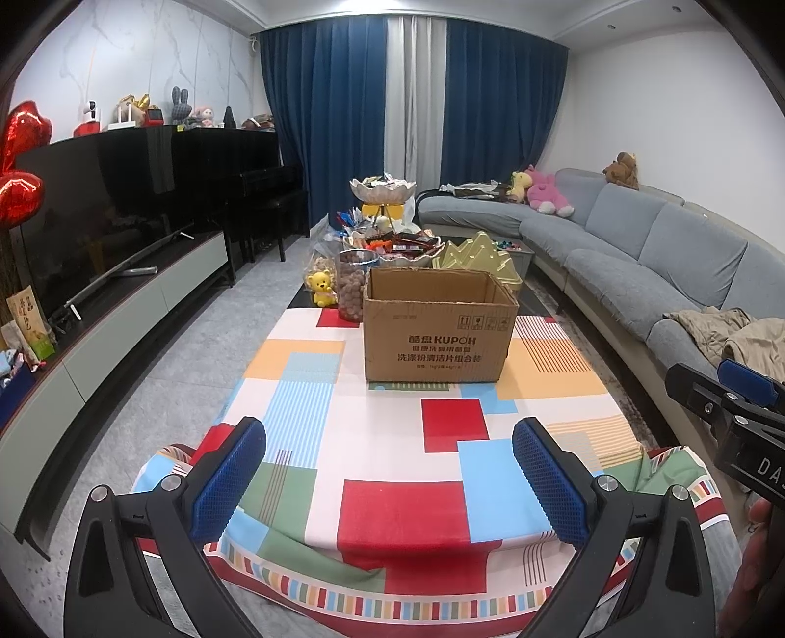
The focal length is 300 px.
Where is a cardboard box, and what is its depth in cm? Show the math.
Pixel: (438, 330)
Opposite edges: (363, 325), (514, 325)
Apparent span = 514 - 363 = 151 px
Physical span ~ 22.7 cm
Distance = focal length * physical span / apparent span = 300 * 22.7 / 151 = 45.1 cm
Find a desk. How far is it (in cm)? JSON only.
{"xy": [441, 471], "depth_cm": 35.7}
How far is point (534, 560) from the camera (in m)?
0.282
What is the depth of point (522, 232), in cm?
186.3
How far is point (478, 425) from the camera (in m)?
0.422
